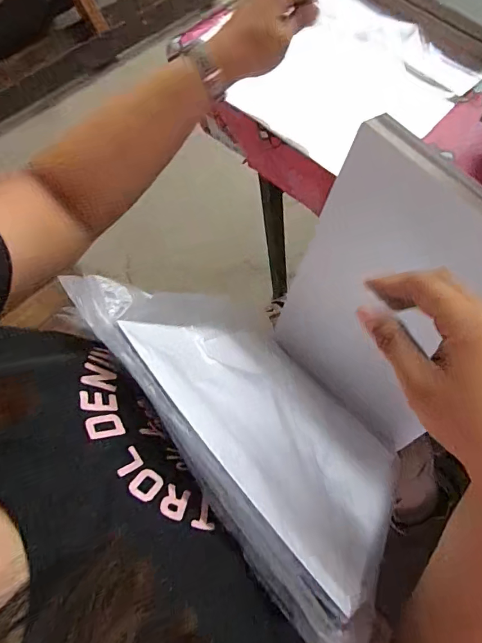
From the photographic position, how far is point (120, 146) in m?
0.427

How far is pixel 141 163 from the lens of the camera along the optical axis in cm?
44.6

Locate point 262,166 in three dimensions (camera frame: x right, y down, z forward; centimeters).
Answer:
(3.3, -20.9, 56.1)

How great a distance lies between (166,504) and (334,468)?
186mm

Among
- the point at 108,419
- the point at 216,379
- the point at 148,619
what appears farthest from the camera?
the point at 216,379

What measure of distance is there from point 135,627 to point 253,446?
15.7 cm

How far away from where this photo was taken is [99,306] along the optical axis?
33.2 centimetres

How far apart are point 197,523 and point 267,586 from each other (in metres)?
0.059

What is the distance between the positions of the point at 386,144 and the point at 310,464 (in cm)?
30.4

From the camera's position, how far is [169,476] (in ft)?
0.996

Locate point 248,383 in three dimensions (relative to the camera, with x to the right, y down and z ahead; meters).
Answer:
(0.011, 0.061, 0.424)

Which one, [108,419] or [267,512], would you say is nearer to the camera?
[267,512]

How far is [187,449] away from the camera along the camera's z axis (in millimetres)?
295

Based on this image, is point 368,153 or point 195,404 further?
point 368,153

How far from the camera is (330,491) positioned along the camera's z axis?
1.186 ft

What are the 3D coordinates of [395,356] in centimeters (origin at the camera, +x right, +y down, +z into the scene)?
(9.3, 2.1, 24.0)

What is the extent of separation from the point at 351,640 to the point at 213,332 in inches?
11.34

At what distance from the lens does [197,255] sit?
4.372 feet

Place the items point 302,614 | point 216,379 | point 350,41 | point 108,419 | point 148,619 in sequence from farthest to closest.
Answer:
point 350,41 > point 216,379 > point 108,419 > point 302,614 > point 148,619

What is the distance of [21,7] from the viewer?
4.810 ft

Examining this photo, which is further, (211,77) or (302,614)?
(211,77)

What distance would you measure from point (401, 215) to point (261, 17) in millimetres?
230

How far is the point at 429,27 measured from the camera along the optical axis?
0.522m
